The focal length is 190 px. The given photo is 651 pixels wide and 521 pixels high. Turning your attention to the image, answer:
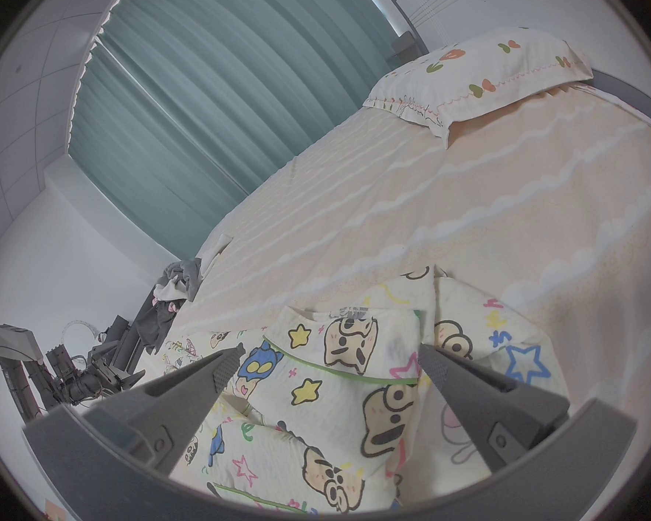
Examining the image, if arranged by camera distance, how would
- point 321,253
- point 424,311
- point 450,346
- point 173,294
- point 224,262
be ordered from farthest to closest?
point 173,294, point 224,262, point 321,253, point 424,311, point 450,346

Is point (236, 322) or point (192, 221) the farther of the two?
point (192, 221)

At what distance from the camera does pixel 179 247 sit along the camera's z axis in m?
2.06

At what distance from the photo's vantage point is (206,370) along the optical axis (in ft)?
0.20

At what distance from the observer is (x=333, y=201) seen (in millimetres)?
318

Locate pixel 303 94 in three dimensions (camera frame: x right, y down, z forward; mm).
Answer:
(-146, -1114, 1020)

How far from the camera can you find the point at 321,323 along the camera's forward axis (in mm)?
163

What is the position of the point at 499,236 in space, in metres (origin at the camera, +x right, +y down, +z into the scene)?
(0.131, -0.018, 0.112)

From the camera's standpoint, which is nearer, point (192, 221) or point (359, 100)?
point (359, 100)

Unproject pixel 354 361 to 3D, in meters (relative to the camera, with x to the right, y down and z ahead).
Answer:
(0.020, 0.068, 0.119)

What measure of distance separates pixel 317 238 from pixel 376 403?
214 mm

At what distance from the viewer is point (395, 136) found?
32.9 cm

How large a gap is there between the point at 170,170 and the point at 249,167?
826 millimetres

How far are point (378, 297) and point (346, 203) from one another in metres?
0.19

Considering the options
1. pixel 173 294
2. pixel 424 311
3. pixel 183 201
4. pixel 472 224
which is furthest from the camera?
pixel 183 201

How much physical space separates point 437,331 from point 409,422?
0.169ft

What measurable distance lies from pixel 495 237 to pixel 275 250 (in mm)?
318

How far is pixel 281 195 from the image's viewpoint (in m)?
0.60

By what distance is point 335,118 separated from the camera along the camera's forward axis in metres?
1.14

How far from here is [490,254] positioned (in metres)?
0.11

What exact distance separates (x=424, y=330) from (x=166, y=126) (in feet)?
6.69

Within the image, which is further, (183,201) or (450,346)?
(183,201)

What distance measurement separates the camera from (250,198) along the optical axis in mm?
1147
